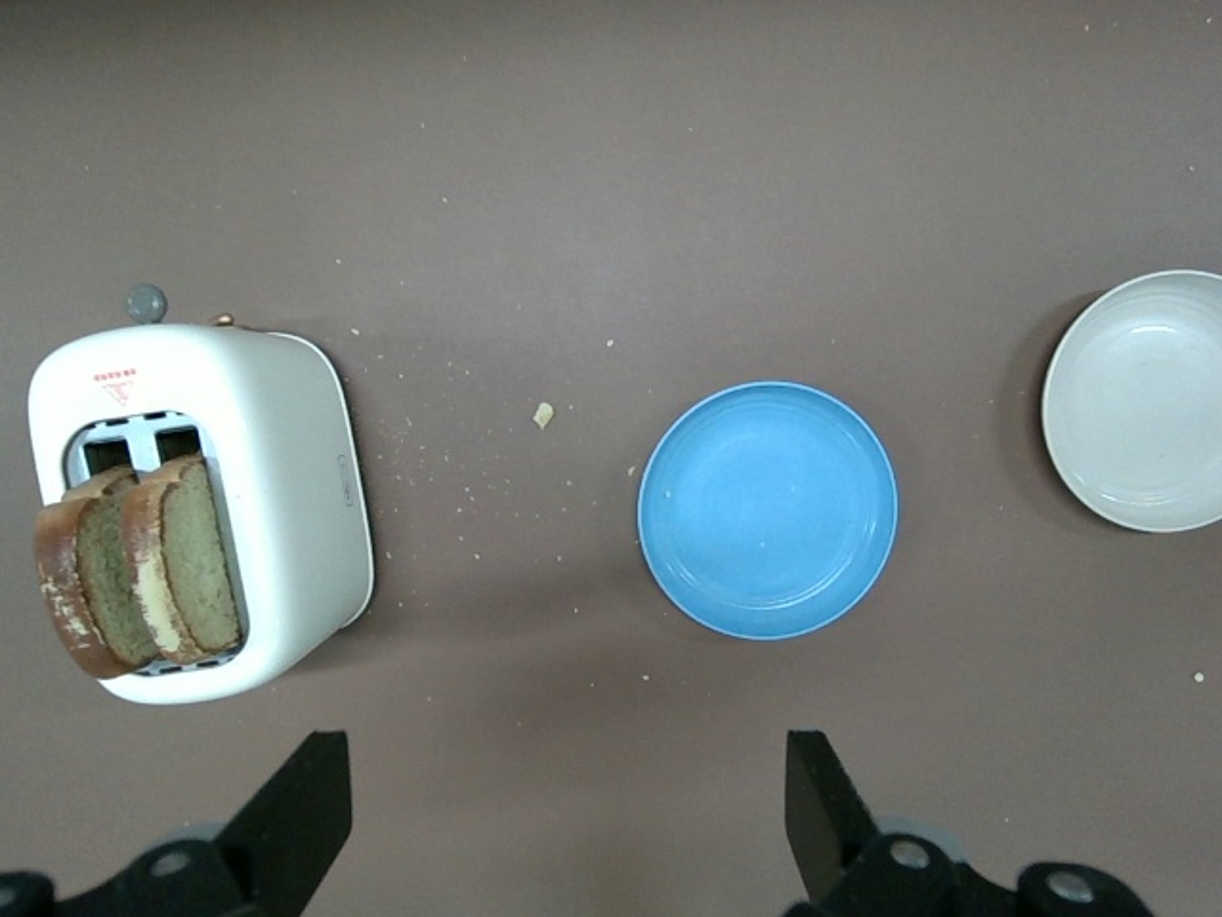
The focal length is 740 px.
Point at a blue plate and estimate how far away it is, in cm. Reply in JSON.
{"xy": [770, 501], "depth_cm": 57.9}
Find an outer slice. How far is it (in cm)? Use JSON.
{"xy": [172, 533], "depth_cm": 37.6}
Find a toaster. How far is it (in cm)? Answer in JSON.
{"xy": [142, 396], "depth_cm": 41.2}
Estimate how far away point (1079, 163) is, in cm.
56.1
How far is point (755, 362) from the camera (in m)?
0.574
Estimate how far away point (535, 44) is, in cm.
54.8
